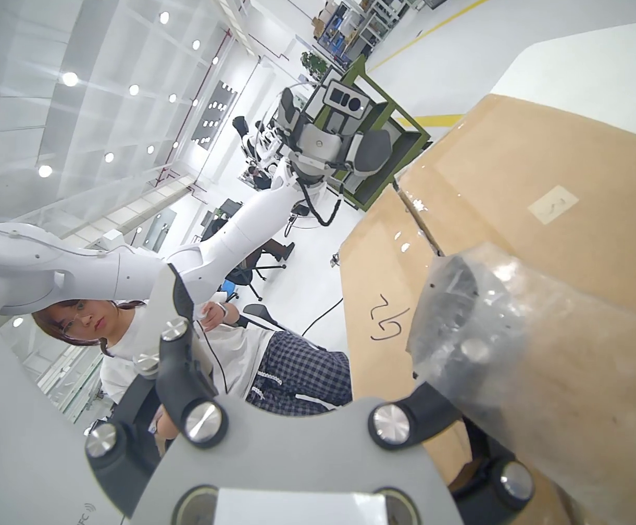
The spot at pixel (428, 38) — depth (inches)?
Answer:
Depth: 111.0 inches.
The spot at pixel (448, 151) — depth (inches)?
Answer:
Depth: 9.2 inches.
The spot at pixel (466, 375) — depth (inches)?
Answer:
Depth: 2.6 inches.
The spot at pixel (260, 333) — depth (inches)?
Answer:
Depth: 38.6 inches.
The spot at pixel (265, 330) — depth (inches)?
Answer:
Depth: 39.7 inches.
The spot at pixel (248, 82) — depth (inches)?
Answer:
Depth: 216.2 inches.
Give me the depth of the spot at pixel (102, 106). In inches, please.
Answer:
It's 152.5 inches away.
How far does the spot at pixel (102, 106) sit from the spot at pixel (260, 333) (inches)?
Answer:
216.6 inches or so.
